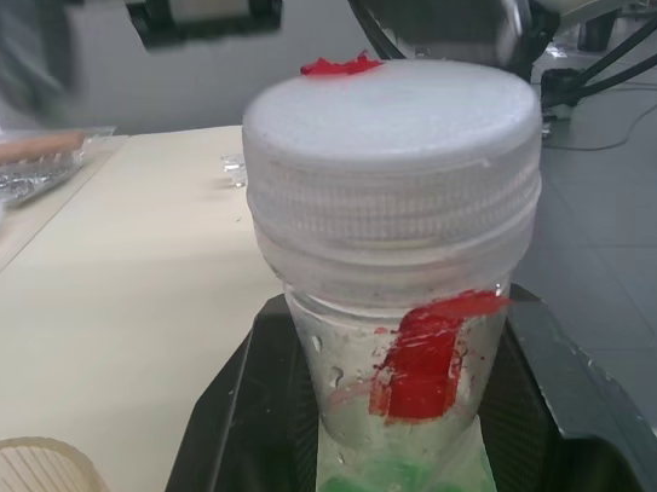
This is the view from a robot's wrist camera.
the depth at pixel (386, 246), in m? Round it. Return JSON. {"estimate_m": 0.05}
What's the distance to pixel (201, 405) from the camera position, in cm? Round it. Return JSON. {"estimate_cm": 6}
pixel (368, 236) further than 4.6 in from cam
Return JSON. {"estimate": false}
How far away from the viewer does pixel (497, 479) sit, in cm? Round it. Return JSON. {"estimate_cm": 7}
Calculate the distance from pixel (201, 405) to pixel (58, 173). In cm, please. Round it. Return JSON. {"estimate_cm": 53}
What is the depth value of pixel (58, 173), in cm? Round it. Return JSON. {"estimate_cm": 51}
